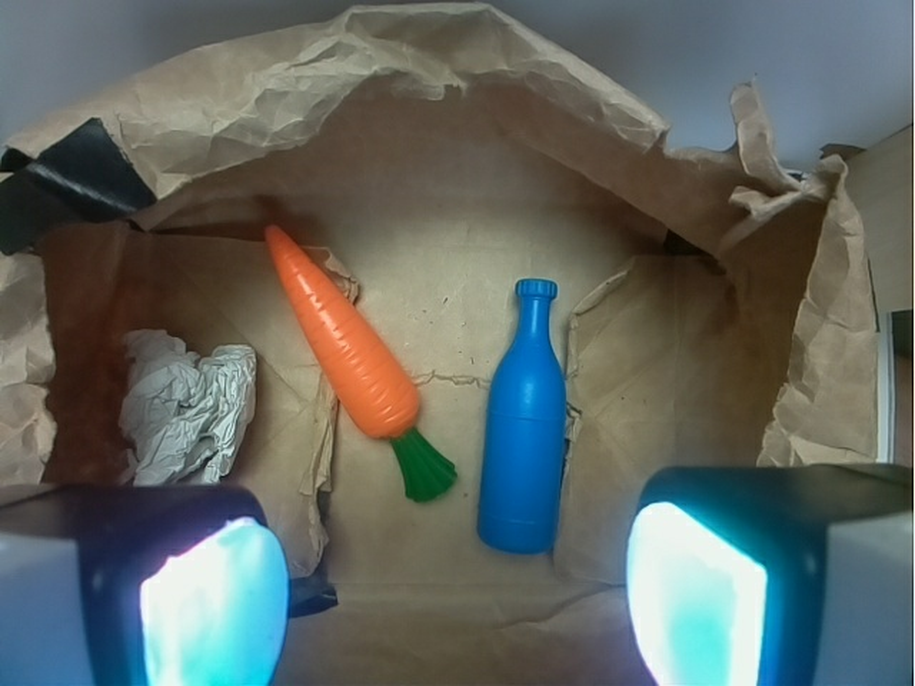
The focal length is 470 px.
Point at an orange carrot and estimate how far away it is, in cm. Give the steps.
Location: (343, 340)
Edge pixels: (264, 235), (446, 489)
Size in the image = sqrt((446 - 264)^2 + (489 - 235)^2) = 312 px
Real size: about 12.7 cm
Depth = focal length * real size / size in the image = 470 * 12.7 / 312 = 19.1 cm
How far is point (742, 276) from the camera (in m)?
0.143
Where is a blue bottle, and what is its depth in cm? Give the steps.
Location: (523, 428)
Edge pixels: (515, 554), (540, 279)
Size in the image = sqrt((540 - 515)^2 + (554 - 279)^2) = 276 px
Real size: about 11.0 cm
Depth = focal length * real size / size in the image = 470 * 11.0 / 276 = 18.7 cm
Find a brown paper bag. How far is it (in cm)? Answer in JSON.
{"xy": [429, 115], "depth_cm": 17.4}
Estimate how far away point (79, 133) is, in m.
0.103
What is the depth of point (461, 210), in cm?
20.9
